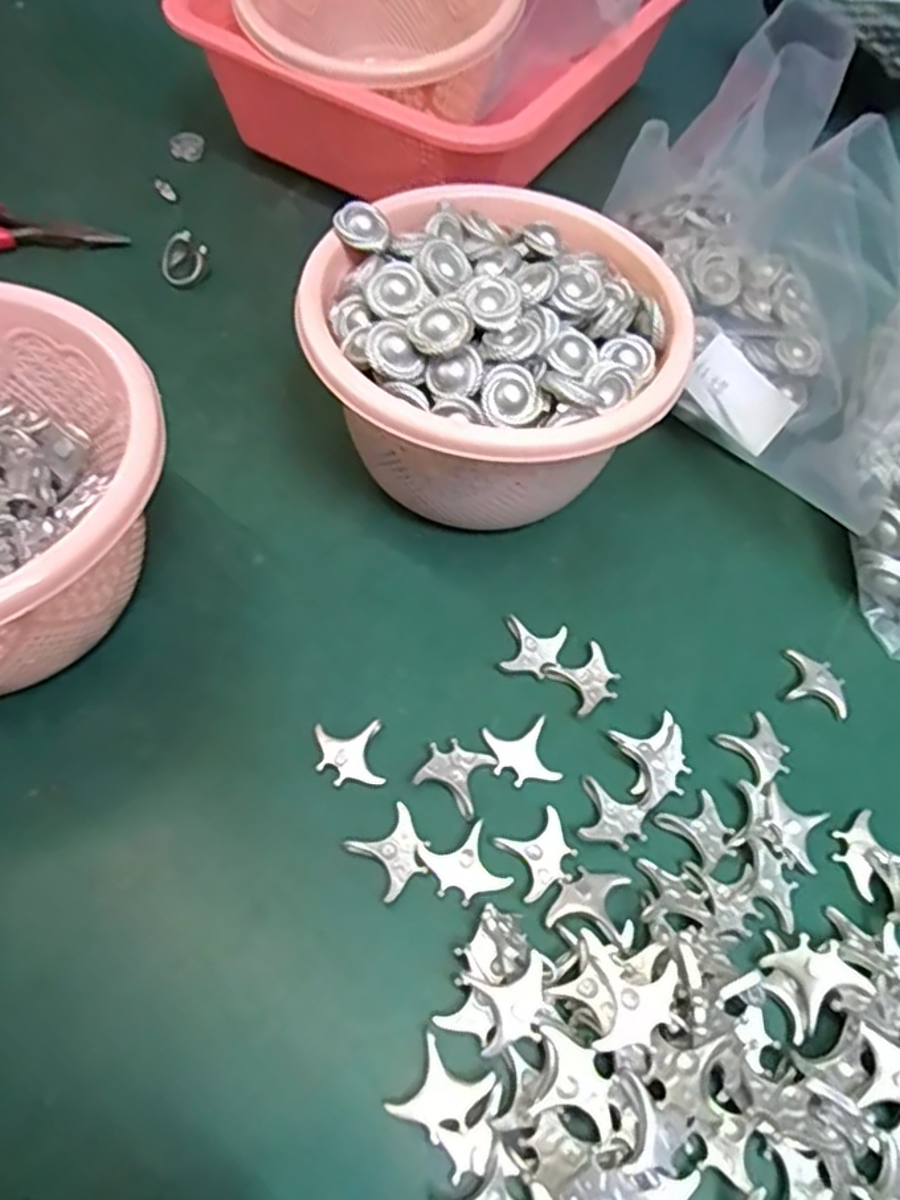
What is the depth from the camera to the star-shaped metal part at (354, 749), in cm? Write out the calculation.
Edge pixels: (314, 728), (381, 728)
Real span across the view: about 2.4 cm
Span in pixels = 381 - 314 = 67 px
Focal length: about 800 px
Depth = focal length * real span / span in pixels = 800 * 2.4 / 67 = 28.7 cm
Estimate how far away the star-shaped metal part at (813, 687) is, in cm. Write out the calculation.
Edge pixels: (786, 650), (845, 719)
Real span across the view: about 3.6 cm
Span in pixels = sqrt((845 - 786)^2 + (719 - 650)^2) = 91 px
Depth = focal length * real span / span in pixels = 800 * 3.6 / 91 = 31.6 cm
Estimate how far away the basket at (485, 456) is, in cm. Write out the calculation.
Edge pixels: (294, 331), (693, 331)
Real span across the view: about 16.7 cm
Span in pixels = 693 - 294 = 399 px
Depth = focal length * real span / span in pixels = 800 * 16.7 / 399 = 33.5 cm
